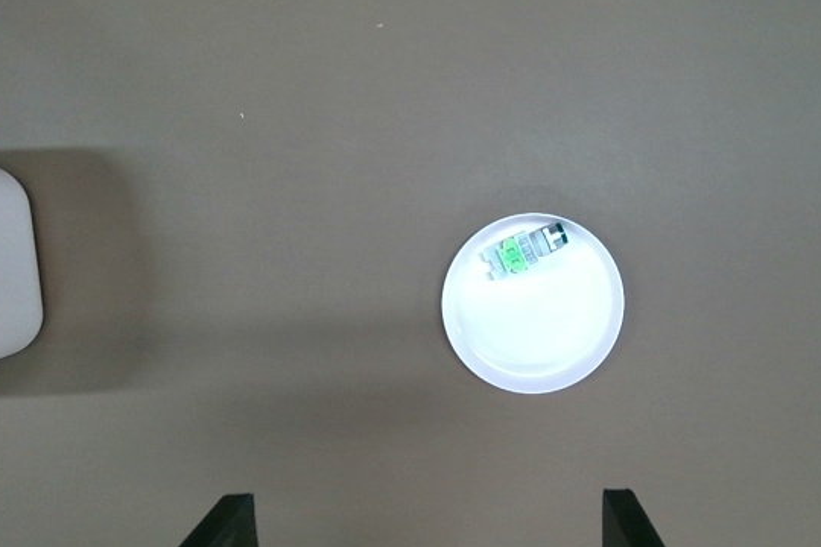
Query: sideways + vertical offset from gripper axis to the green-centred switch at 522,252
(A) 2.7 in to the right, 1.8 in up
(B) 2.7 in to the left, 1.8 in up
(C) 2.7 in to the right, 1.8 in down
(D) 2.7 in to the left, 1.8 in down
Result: (A) 2.7 in to the right, 1.8 in up
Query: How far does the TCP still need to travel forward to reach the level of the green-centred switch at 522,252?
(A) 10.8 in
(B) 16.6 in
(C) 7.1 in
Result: (B) 16.6 in
